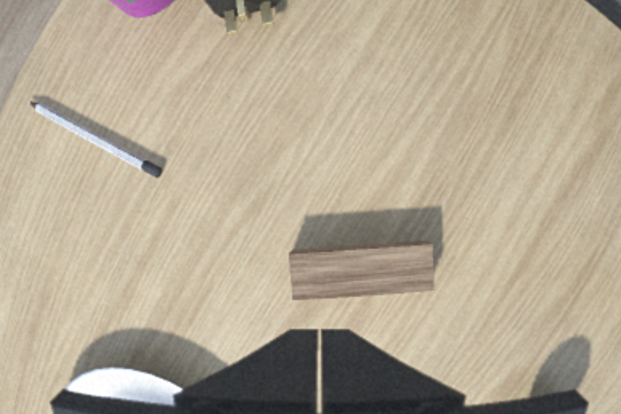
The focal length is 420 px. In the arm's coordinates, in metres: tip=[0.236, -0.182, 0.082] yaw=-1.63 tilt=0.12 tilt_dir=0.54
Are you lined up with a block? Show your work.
Block: pixel (361, 270)
Where the gripper would land: (334, 263)
Offset right in the picture ~ 0.014 m
Offset up in the picture ~ -0.004 m
Picture right, in the arm's axes = (cos(yaw), sin(yaw)) = (cos(-1.63), sin(-1.63)) = (-0.059, -0.998)
Picture up, in the arm's axes = (-sin(yaw), cos(yaw)) = (0.998, -0.059)
Move = offset right * picture right + offset up * picture up = 0.014 * (-0.059, -0.998) + (-0.004) * (0.998, -0.059) = (-0.005, -0.014) m
Goal = tip + move = (0.236, -0.182) + (-0.005, -0.014) = (0.231, -0.196) m
Length of the move = sqrt((-0.005)**2 + (-0.014)**2) = 0.015 m
Lined up (within 0.02 m)? 0.015 < 0.02, so yes
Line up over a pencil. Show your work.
Pencil: pixel (98, 140)
Where the gripper would land: (334, 263)
Offset right in the picture ~ -0.154 m
Offset up in the picture ~ 0.073 m
Picture right, in the arm's axes = (cos(yaw), sin(yaw)) = (cos(-1.63), sin(-1.63)) = (-0.059, -0.998)
Picture up, in the arm's axes = (-sin(yaw), cos(yaw)) = (0.998, -0.059)
Move = offset right * picture right + offset up * picture up = -0.154 * (-0.059, -0.998) + 0.073 * (0.998, -0.059) = (0.082, 0.149) m
Goal = tip + move = (0.236, -0.182) + (0.082, 0.149) = (0.318, -0.033) m
Length of the move = sqrt(0.082**2 + 0.149**2) = 0.170 m
Lined up before moving (within 0.02 m)? 0.170 >= 0.02, so no
